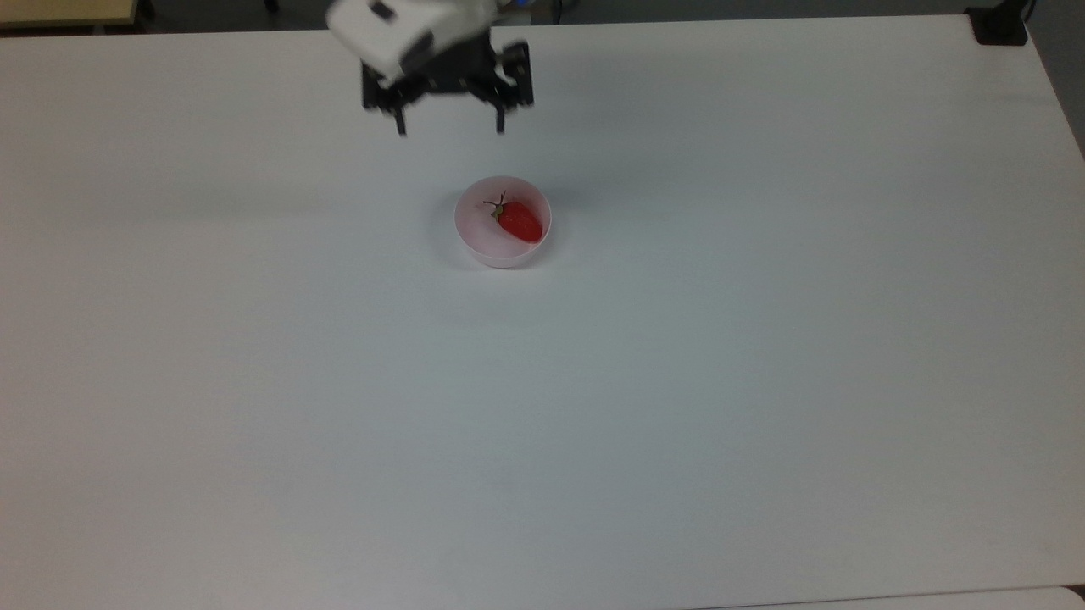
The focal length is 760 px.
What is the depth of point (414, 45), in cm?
52.1
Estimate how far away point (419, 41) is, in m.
0.52
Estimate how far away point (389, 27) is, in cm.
51.3
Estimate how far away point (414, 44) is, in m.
0.52
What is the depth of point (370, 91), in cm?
64.5
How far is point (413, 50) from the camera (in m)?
0.52
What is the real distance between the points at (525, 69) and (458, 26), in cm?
10.9
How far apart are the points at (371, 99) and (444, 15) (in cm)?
16.1
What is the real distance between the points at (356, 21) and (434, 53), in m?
0.07
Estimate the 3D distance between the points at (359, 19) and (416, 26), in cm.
4.0
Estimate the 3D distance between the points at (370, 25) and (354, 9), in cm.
1.7
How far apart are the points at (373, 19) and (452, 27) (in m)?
0.06
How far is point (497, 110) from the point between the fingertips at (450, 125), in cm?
5.8
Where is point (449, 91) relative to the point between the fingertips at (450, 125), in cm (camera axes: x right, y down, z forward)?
0.7, -1.4, -6.6
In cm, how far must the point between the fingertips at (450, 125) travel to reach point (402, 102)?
6.9
